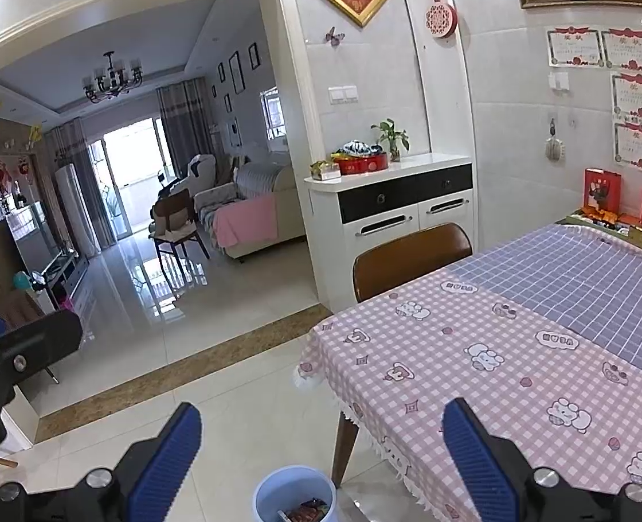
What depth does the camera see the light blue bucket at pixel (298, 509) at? 95.1 cm or so.
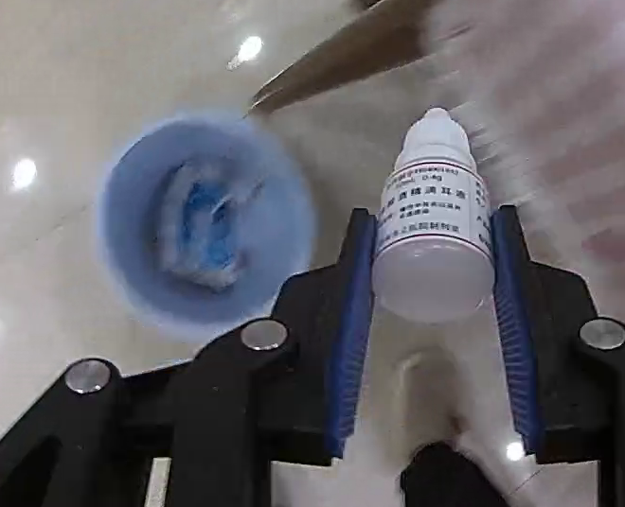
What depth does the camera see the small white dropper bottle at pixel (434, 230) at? 10.5 cm or so.
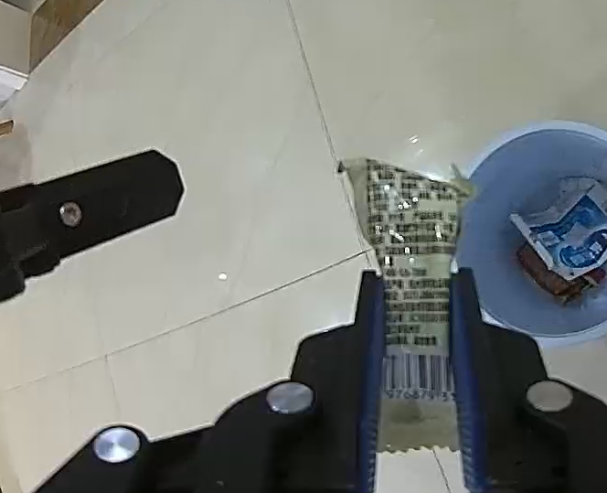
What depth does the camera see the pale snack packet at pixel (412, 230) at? 12.1 cm or so.
